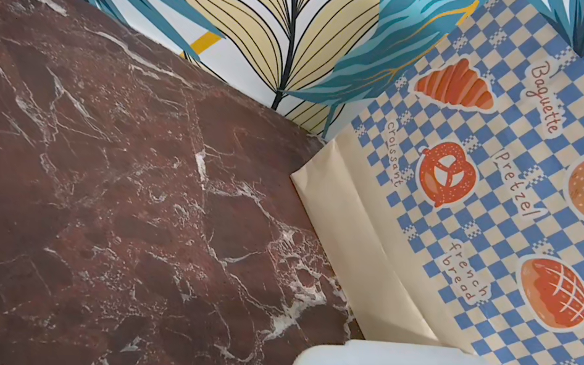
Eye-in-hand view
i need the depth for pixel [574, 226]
Around 34.1 cm.
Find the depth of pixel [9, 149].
Around 27.0 cm.
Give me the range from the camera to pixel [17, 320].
Around 21.7 cm.
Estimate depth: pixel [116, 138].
Around 35.3 cm.
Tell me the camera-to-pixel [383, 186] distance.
Around 43.9 cm.
